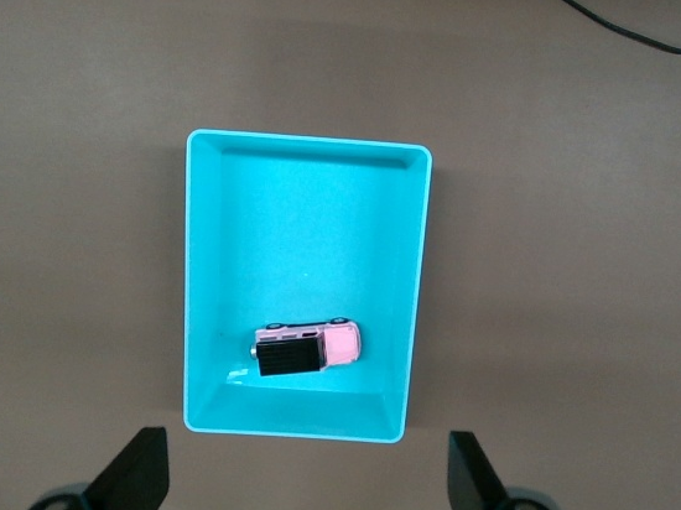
Please report the distance between the lens and point column 570, row 77. Roughly is fine. Don't use digits.
Answer:
Fifty-six centimetres.
Tell me how far into the scene point column 589, row 406 sits, measured from the camera. Roughly is fine. Don't use digits.
Answer:
Sixty-two centimetres.
Tell me the distance from the viewpoint to point column 42, row 191. Roughly is fine. Don't use digits.
Answer:
Fifty-eight centimetres.
What's the distance to point column 65, row 352 from the camera position? Roughly is fine. Don't use digits.
Answer:
Sixty-one centimetres.
Find the depth of point column 299, row 201. Roughly is fine. Don't use digits.
Answer:
Fifty-eight centimetres.
